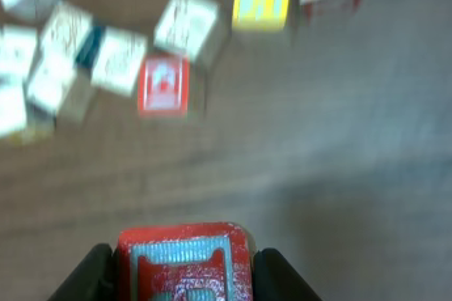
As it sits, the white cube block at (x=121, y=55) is 1.2 inches tall.
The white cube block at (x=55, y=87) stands 1.2 inches high.
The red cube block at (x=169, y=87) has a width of 1.4 inches.
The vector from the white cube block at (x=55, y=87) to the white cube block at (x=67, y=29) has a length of 1.5 inches.
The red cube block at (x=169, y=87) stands 1.2 inches high.
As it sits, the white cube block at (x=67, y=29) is 1.2 inches tall.
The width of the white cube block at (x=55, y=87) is 1.5 inches.
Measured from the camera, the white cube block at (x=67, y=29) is 10.4 inches away.
